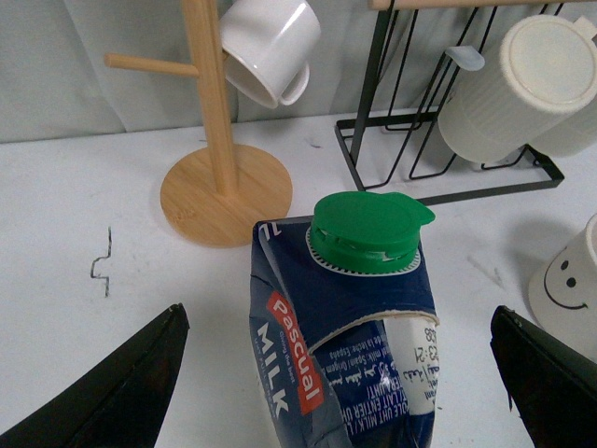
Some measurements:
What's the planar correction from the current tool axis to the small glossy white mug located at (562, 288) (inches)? Right 7 inches, down 4 inches
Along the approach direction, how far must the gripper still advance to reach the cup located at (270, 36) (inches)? 8 inches
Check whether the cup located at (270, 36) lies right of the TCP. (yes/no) No
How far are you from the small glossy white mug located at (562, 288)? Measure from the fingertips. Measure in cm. 26 centimeters
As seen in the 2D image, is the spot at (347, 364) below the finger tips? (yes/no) Yes
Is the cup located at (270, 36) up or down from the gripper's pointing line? Up
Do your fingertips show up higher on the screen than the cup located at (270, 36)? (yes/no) No
